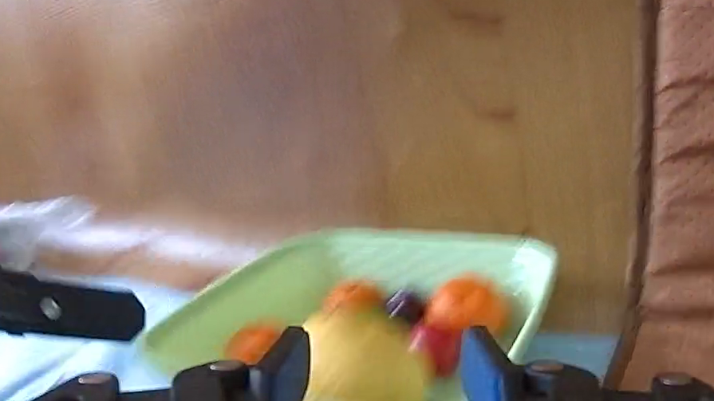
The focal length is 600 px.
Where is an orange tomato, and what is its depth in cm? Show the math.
Pixel: (466, 301)
Opposite edges: (430, 299), (508, 307)
Size in the image = √((508 − 430)² + (307 − 299)²) = 78 px
Physical size ≈ 4.2 cm
Distance = focal length × physical size / size in the image = 600 × 4.2 / 78 = 32.3 cm
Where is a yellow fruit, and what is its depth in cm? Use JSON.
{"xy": [359, 355], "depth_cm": 22.8}
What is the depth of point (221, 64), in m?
0.389
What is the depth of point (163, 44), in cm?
40.6
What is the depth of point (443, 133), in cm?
35.2
